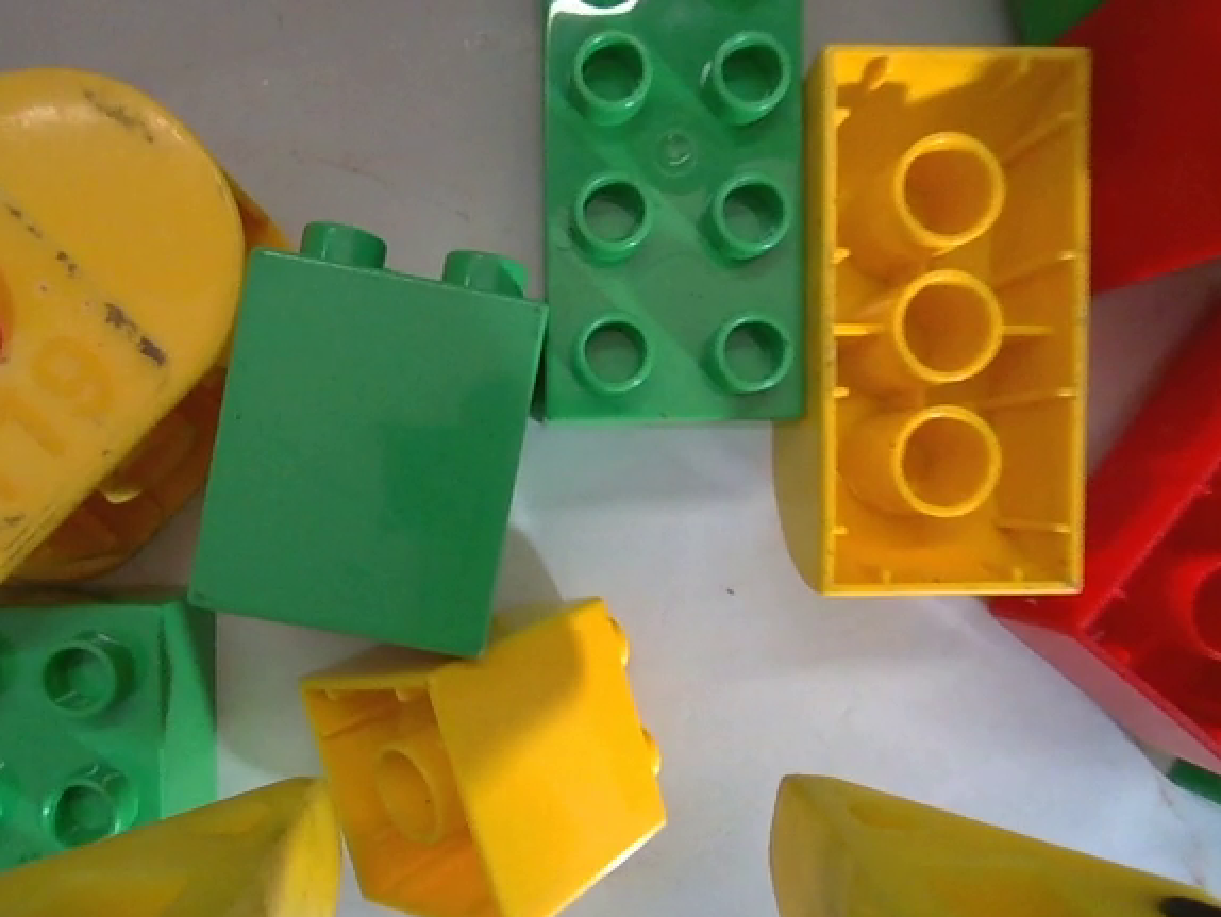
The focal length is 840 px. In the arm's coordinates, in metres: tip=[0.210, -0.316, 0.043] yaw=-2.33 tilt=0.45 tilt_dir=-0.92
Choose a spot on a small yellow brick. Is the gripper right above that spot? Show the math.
Small yellow brick: at (488, 796)
Where the gripper would land: (555, 820)
Error right in the image ≈ -0.008 m
Error up in the image ≈ 0.004 m
Image right, in the arm's axes = (cos(yaw), sin(yaw)) = (cos(-2.33), sin(-2.33)) = (-0.688, -0.725)
Image up, in the arm's axes = (-sin(yaw), cos(yaw)) = (0.725, -0.688)
Move = error right × image right + error up × image up = -0.008 × (-0.688, -0.725) + 0.004 × (0.725, -0.688) = (0.008, 0.003) m
Goal = tip + move = (0.210, -0.316) + (0.008, 0.003) = (0.218, -0.313) m
Distance to move = √(0.008² + 0.003²) = 0.009 m
Lined up (within 0.02 m)? 0.009 < 0.02, so yes
